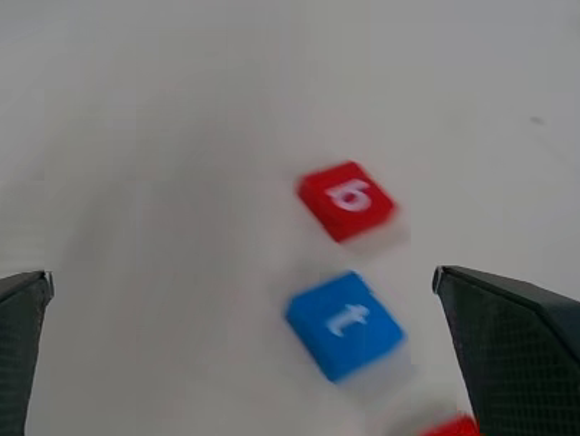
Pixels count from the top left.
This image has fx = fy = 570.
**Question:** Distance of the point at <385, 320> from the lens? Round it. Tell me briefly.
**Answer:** About 0.20 m.

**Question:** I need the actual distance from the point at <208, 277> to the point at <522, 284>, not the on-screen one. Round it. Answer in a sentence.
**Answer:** It's about 0.13 m.

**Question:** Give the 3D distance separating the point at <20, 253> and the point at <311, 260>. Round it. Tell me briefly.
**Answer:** About 0.11 m.

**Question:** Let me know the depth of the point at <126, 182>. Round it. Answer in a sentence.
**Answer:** It's roughly 0.22 m from the lens.

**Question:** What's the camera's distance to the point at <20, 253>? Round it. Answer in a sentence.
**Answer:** That's 0.19 m.

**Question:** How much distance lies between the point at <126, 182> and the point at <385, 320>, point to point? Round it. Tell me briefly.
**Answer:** approx 0.11 m

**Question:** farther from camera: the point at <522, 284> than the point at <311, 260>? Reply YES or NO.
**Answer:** NO

